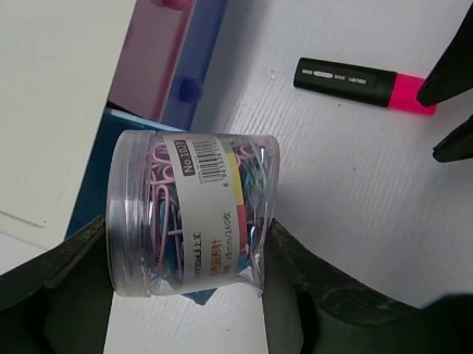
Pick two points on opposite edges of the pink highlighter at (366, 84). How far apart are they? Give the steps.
Actual size ≈ 2.5 cm
Opposite edges: (363, 101), (370, 68)
Size in pixels = √((370 − 363)² + (101 − 68)²) = 34 px
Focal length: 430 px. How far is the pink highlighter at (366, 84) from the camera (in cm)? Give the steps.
Depth = focal length × actual size ÷ size in pixels = 430 × 2.5 ÷ 34 = 31.6 cm
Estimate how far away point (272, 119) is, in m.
0.345
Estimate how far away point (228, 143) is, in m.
0.141
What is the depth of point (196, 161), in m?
0.132
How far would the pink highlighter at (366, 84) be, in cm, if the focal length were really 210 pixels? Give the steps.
Depth = focal length × actual size ÷ size in pixels = 210 × 2.5 ÷ 34 = 15.4 cm
